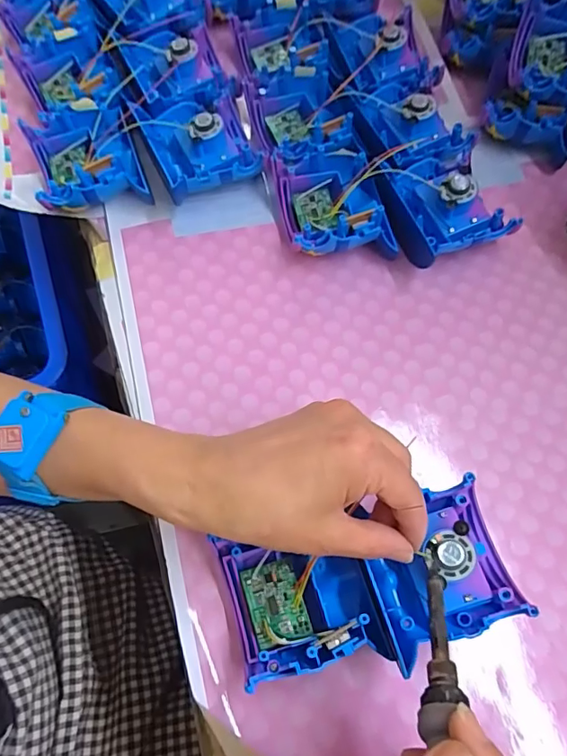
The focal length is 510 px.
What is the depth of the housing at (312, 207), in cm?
38.8
